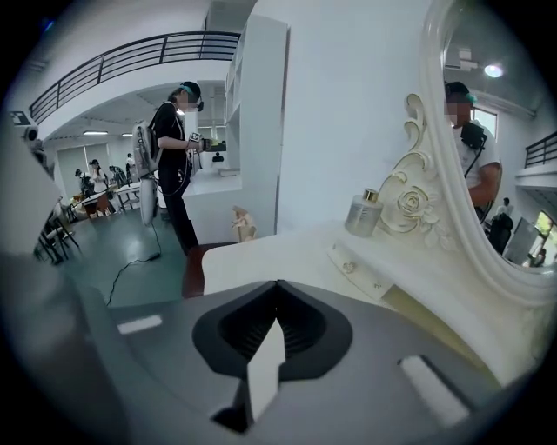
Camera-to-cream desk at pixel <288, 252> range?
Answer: I'd estimate 0.364 meters.
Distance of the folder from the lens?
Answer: No folder in view, so I can't say.
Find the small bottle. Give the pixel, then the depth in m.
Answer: <364, 213>, 0.256 meters
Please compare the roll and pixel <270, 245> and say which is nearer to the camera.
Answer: I can't find the roll in this picture.
